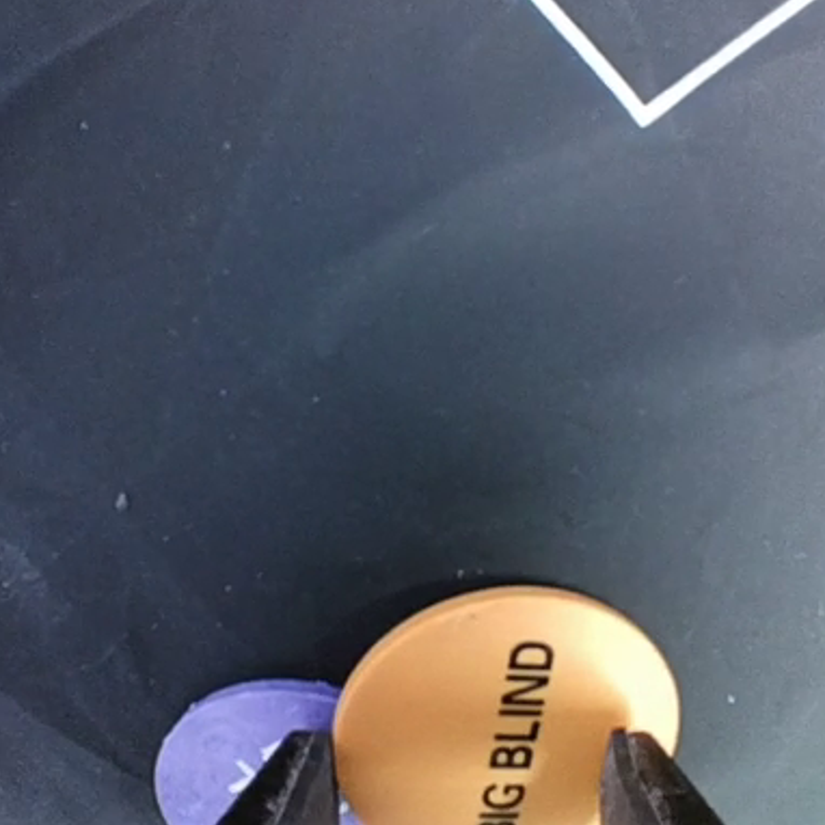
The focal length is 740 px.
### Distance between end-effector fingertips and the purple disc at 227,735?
Straight-line range from the fingertips to the purple disc at 227,735: 3.5 centimetres.

